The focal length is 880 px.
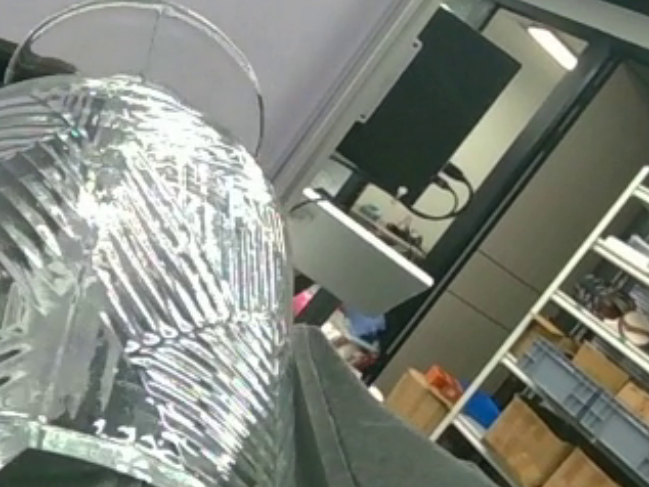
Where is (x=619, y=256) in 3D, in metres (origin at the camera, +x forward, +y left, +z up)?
(4.404, -1.423, -0.062)

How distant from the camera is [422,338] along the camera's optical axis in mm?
5007

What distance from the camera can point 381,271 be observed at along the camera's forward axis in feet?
4.063

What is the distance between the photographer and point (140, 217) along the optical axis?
126 millimetres

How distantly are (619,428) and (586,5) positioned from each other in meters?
2.655

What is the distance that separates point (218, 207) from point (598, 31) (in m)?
5.496

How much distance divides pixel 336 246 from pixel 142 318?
3.633 ft

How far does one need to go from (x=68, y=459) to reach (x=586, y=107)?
17.482 feet

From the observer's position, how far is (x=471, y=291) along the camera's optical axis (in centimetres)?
497.1

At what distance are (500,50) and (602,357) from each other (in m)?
3.513

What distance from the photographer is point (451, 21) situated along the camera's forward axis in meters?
0.999

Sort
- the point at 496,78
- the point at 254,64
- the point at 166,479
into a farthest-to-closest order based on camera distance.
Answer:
the point at 496,78 > the point at 254,64 > the point at 166,479

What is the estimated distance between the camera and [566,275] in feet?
14.619

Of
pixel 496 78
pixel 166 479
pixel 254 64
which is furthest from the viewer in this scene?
pixel 496 78

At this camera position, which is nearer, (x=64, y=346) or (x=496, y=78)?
(x=64, y=346)

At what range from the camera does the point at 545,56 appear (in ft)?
17.918

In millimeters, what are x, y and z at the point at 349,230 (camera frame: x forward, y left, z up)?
(1203, -30, 19)

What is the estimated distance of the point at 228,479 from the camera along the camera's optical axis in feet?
0.324

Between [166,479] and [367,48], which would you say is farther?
[367,48]

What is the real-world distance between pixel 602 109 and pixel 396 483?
207.48 inches

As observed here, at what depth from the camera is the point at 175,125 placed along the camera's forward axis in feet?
0.487

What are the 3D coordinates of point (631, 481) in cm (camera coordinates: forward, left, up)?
(389.7, -130.8, -102.3)
